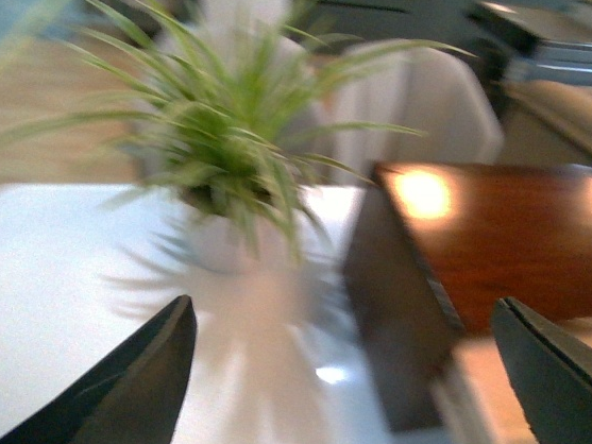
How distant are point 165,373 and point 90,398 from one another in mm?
16

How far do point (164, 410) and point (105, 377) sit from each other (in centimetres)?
1.6

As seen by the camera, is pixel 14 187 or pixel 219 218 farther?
pixel 14 187

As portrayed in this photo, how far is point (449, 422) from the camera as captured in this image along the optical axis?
0.349 metres

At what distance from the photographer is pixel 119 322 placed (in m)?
0.554

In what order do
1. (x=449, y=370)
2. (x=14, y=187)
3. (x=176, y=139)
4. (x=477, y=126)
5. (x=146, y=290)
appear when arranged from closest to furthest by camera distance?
(x=449, y=370) < (x=176, y=139) < (x=146, y=290) < (x=14, y=187) < (x=477, y=126)

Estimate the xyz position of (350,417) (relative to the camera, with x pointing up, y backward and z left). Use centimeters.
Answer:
(-23.4, -50.2, -6.5)

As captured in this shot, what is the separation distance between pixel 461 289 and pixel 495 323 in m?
0.276

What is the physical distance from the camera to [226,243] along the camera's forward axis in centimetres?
58.8

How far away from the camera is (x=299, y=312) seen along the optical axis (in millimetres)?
608

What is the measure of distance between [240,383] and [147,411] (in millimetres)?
474

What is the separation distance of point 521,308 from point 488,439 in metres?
0.277

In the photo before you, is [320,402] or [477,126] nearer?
[320,402]

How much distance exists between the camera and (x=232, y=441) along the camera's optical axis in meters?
0.464

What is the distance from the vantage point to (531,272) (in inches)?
15.38

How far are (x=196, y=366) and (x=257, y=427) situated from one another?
0.106 metres

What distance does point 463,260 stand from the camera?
386 millimetres

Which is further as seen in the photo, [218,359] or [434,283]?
[218,359]

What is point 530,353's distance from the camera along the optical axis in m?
0.086

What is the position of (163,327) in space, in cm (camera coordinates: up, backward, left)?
(-2.1, -8.5, 2.7)

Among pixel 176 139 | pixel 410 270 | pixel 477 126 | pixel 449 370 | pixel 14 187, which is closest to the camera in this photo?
pixel 449 370

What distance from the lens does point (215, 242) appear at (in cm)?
58.4

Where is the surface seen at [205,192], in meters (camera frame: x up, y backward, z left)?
(0.035, -0.505, 0.107)
